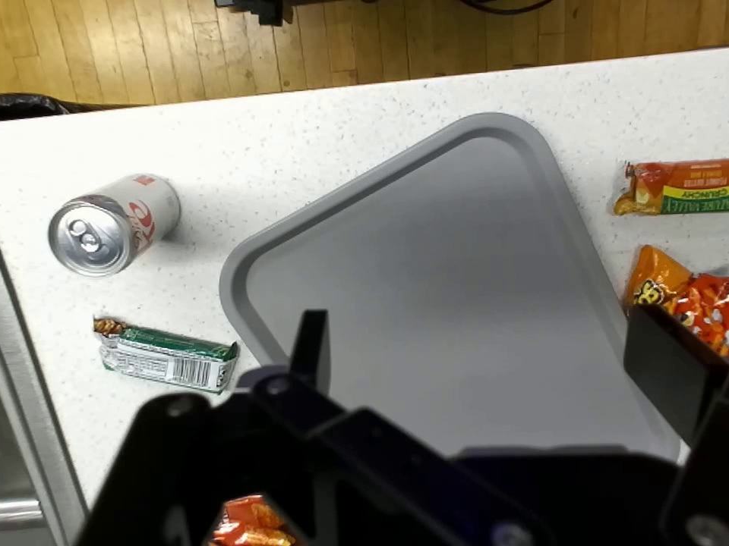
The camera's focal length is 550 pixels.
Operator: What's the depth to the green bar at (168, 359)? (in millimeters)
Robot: Approx. 497 mm.
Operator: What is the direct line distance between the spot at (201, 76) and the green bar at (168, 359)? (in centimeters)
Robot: Approx. 97 cm.
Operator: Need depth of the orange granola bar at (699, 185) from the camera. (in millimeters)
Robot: Approx. 436 mm.
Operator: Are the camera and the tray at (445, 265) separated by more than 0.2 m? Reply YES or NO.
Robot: YES.
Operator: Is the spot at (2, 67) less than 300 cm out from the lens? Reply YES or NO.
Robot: YES.
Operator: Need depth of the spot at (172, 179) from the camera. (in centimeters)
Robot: Approx. 47 cm.
